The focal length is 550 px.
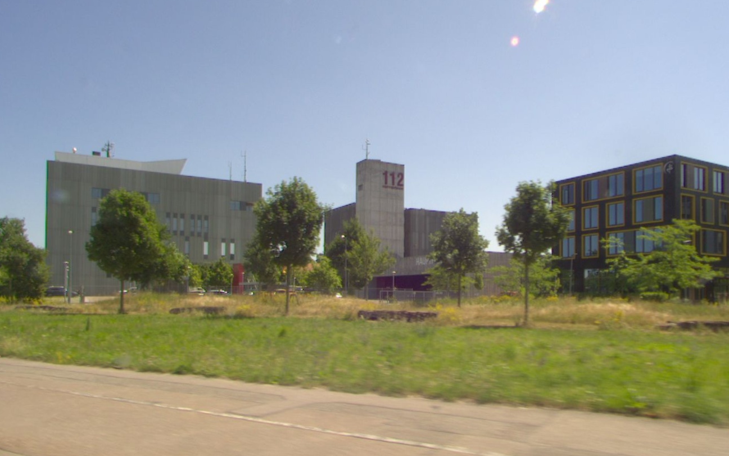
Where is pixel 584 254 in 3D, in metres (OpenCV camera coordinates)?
(28.15, 3.24, 68.87)

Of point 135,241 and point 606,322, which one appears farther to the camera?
point 135,241

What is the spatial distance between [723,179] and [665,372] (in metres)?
66.3

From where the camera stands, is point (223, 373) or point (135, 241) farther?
point (135, 241)

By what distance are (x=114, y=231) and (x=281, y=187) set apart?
36.1 feet

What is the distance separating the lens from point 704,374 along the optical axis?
26.3 ft

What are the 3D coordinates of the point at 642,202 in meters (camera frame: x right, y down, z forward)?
(31.84, -2.90, 61.61)

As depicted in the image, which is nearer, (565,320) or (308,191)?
(565,320)

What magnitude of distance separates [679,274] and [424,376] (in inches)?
1309

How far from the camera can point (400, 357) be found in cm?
962

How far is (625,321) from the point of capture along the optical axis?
22369mm

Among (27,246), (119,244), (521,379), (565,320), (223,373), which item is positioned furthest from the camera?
(27,246)

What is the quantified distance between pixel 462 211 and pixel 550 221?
59.3ft

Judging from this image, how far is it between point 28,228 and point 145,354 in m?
46.7

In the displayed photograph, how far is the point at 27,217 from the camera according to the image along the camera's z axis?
5055 centimetres

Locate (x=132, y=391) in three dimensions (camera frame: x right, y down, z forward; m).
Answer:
(-3.19, 2.17, 7.69)

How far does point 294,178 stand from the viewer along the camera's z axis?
2682 centimetres

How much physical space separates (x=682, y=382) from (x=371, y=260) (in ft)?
140

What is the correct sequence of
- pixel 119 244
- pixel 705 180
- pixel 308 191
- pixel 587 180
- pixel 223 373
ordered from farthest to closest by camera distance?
pixel 587 180 > pixel 705 180 > pixel 119 244 > pixel 308 191 > pixel 223 373

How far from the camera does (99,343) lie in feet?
42.8

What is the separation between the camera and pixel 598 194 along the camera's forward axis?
67.2 metres

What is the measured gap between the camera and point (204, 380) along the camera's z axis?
8.53m

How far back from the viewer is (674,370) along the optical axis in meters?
8.40
